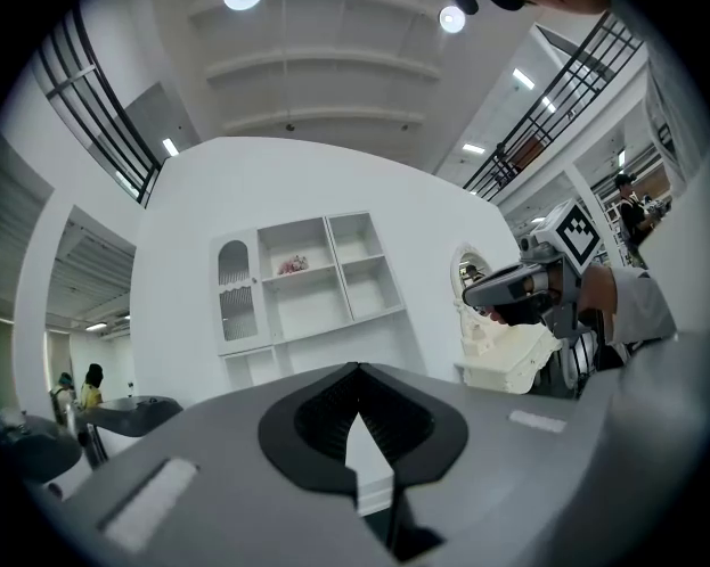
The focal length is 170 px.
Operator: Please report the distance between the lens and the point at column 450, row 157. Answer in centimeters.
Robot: 405.9 cm
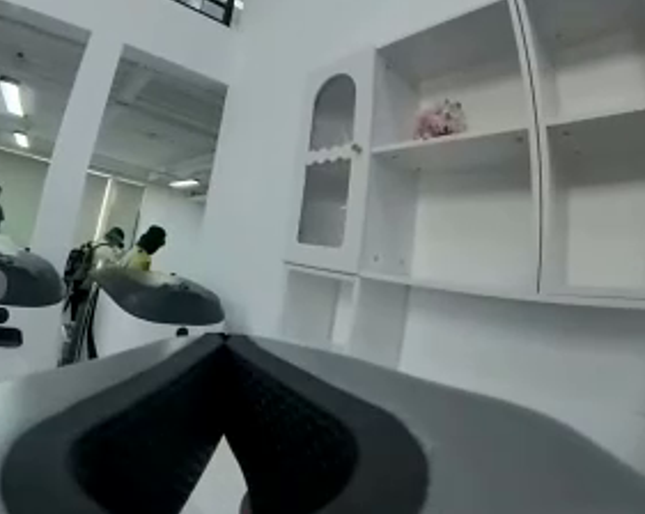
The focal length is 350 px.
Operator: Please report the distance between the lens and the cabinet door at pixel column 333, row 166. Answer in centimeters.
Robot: 98.5 cm
